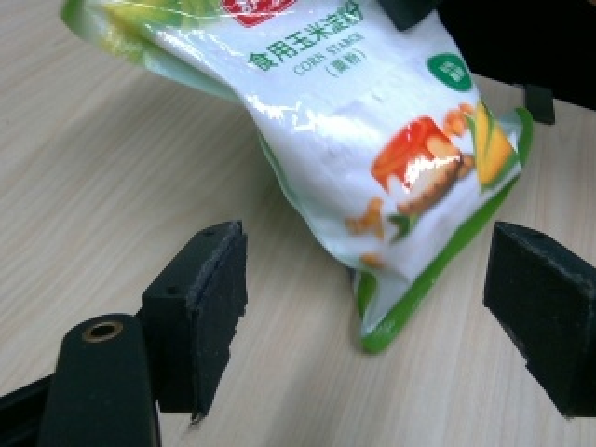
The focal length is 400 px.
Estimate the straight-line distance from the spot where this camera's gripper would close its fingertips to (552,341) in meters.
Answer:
0.050

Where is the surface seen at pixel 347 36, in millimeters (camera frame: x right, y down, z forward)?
(22, -84, 179)

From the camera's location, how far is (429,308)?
187 mm

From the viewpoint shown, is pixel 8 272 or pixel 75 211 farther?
pixel 75 211

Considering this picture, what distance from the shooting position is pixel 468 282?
0.644 feet

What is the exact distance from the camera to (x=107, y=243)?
0.664 ft

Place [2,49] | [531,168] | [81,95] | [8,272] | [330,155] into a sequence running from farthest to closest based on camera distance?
[2,49] > [81,95] > [531,168] > [8,272] > [330,155]

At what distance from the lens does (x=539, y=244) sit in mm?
83

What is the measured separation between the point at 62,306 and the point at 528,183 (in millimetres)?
259

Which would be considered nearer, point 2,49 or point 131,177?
point 131,177

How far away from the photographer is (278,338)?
17.6 cm

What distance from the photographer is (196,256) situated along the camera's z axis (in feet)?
0.275

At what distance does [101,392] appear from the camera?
0.180ft

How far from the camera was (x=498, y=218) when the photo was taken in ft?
0.727

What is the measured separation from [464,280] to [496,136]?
7.1cm

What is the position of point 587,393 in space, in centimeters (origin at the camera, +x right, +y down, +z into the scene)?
(5.2, 3.1, 6.8)

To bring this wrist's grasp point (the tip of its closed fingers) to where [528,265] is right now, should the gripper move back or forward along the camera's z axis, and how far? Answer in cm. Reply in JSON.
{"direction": "back", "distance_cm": 3.0}

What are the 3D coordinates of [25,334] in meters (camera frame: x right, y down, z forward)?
(-0.112, 0.046, 0.174)

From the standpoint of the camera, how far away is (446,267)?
0.197 meters

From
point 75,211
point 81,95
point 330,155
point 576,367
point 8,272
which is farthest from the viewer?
point 81,95

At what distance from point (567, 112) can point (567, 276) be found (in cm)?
28.3

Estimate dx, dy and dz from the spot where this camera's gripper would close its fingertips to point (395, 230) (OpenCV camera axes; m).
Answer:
(0.020, -0.004, 0.048)

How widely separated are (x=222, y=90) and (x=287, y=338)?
4.16 inches

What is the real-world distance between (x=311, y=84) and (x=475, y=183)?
0.082 metres

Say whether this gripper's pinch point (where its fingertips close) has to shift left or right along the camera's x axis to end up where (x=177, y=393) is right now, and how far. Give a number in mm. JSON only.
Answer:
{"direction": "left", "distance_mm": 40}

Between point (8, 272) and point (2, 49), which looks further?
point (2, 49)

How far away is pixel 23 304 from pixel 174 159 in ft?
0.338
